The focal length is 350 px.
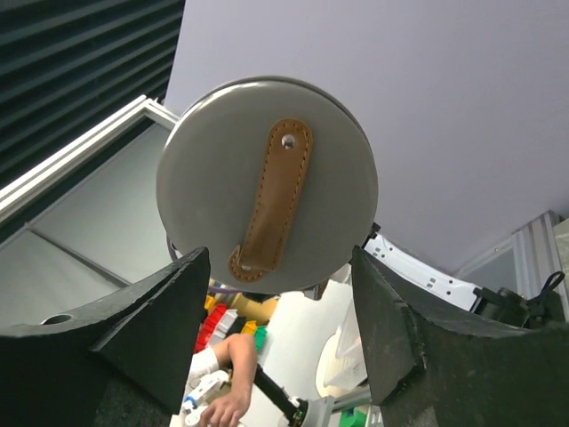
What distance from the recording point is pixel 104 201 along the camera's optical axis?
2.90 metres

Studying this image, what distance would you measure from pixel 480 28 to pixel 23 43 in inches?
103.09

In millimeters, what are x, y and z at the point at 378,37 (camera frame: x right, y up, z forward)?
(153, 305, 610)

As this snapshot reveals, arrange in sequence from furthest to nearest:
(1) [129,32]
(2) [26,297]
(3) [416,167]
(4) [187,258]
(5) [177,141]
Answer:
(1) [129,32]
(2) [26,297]
(3) [416,167]
(5) [177,141]
(4) [187,258]

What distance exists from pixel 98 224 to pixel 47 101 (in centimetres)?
96.1

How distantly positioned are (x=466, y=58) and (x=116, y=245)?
2.79 metres

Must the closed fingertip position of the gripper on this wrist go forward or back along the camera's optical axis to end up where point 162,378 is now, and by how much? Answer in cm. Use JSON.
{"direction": "back", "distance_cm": 5.2}

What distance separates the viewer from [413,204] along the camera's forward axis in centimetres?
81.9

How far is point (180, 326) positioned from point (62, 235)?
3.10 metres

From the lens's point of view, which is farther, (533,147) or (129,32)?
(129,32)

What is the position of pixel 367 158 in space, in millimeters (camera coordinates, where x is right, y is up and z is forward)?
(35, 25, 162)

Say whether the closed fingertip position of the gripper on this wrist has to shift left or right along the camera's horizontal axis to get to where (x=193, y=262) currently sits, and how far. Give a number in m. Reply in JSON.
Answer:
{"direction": "left", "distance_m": 0.030}

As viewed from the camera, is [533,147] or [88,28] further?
[88,28]

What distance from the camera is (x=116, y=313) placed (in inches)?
3.10

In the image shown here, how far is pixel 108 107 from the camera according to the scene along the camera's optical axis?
117.01 inches

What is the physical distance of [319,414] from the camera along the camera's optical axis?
1099 mm

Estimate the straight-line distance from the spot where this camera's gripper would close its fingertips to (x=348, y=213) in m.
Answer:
0.04

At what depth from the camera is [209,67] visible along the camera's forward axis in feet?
2.56

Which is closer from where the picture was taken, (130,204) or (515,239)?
(515,239)

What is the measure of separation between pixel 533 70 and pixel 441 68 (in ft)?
0.46

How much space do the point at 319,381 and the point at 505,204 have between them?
3.291 feet

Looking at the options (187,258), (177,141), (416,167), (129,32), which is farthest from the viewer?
(129,32)

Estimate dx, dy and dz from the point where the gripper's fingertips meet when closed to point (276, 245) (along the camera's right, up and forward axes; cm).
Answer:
(-0.2, 0.2, 1.8)

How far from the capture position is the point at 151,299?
3.58 inches

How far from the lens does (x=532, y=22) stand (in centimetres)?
52.0

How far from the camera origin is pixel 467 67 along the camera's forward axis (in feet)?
1.93

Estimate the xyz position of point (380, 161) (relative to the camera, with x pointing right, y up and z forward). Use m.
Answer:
(0.199, 0.111, 0.776)
